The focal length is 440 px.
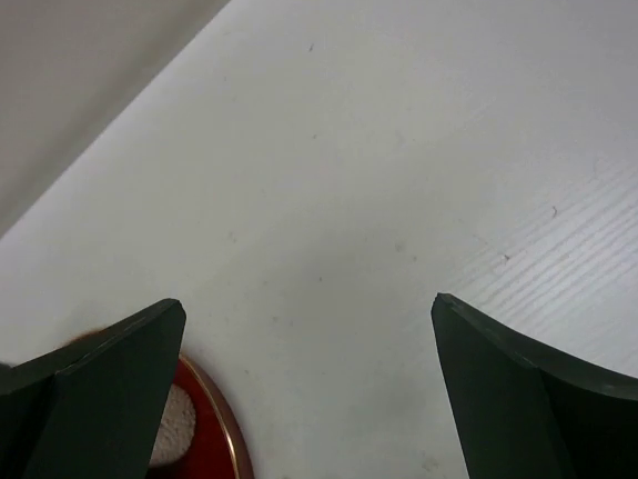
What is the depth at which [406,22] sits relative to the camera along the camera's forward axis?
34.3 centimetres

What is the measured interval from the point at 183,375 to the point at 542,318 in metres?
0.255

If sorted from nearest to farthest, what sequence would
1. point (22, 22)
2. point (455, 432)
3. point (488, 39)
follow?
point (455, 432)
point (488, 39)
point (22, 22)

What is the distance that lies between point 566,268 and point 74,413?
243 millimetres

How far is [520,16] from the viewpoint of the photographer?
0.299 metres

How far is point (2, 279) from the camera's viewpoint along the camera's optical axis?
51.5 cm

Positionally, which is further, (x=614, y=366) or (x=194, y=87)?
(x=194, y=87)

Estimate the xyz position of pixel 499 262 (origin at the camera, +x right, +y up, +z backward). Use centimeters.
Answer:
(10.7, -1.4, -25.8)

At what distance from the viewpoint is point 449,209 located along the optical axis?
28.2 cm

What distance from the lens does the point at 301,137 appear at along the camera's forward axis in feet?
1.177

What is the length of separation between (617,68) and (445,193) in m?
0.123

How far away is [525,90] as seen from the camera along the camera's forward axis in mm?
282

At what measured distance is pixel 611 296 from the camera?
0.742ft

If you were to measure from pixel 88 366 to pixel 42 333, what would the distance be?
43.5cm

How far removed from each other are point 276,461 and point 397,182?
0.675 ft

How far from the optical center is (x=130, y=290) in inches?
15.85

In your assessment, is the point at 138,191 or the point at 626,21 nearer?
the point at 626,21

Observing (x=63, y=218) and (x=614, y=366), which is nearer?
(x=614, y=366)

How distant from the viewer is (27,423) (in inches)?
2.79

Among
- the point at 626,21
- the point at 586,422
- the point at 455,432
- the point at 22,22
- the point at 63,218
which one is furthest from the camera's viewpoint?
the point at 63,218

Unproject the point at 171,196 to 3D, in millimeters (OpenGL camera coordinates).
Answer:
(-139, 41, -414)

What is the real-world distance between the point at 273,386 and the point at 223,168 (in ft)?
0.638

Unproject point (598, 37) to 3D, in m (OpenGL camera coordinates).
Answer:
(0.174, 0.126, -0.270)
